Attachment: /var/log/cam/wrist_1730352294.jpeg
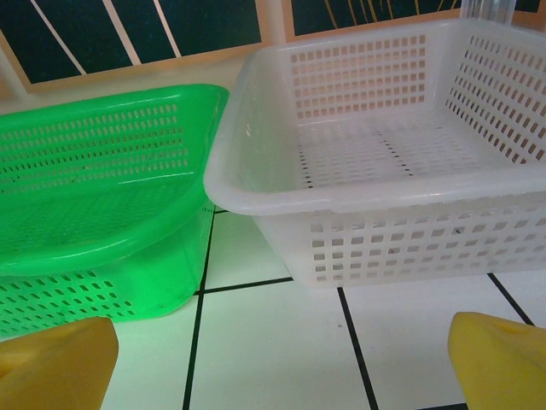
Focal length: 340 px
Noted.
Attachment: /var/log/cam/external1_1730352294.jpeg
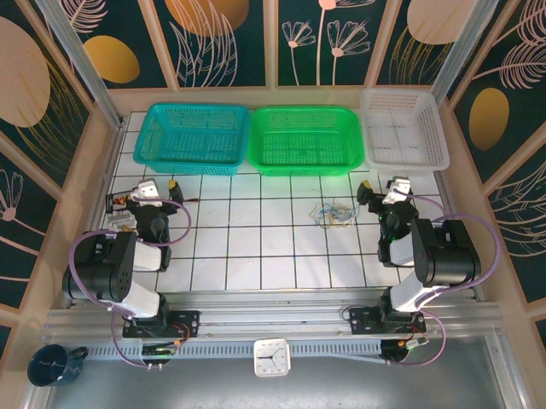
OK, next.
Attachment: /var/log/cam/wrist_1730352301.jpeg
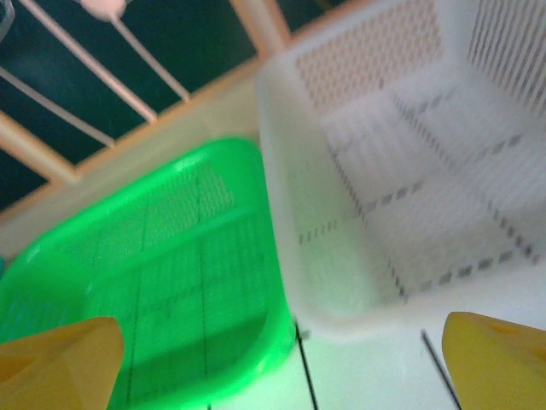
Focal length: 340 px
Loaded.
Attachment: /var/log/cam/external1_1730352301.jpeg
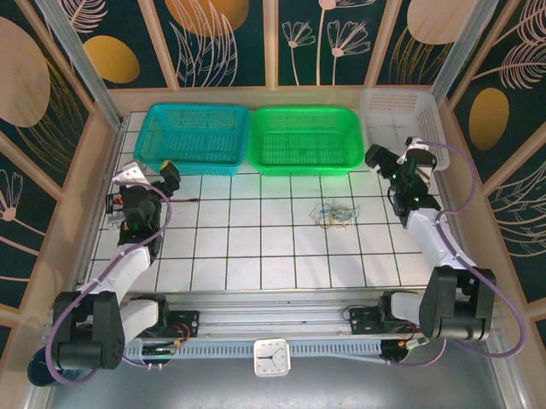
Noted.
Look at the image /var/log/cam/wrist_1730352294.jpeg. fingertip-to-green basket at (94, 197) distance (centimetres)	35.8
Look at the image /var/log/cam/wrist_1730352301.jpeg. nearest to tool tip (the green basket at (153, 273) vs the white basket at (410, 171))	white basket
